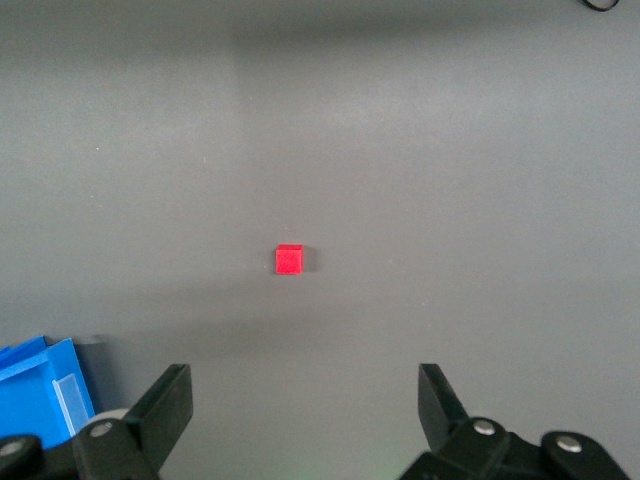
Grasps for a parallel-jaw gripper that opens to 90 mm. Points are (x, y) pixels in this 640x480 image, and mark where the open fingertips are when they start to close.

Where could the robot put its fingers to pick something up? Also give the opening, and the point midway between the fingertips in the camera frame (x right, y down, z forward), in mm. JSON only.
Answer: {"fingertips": [[271, 256], [308, 256]], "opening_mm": 56, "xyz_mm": [-48, 23, 576]}

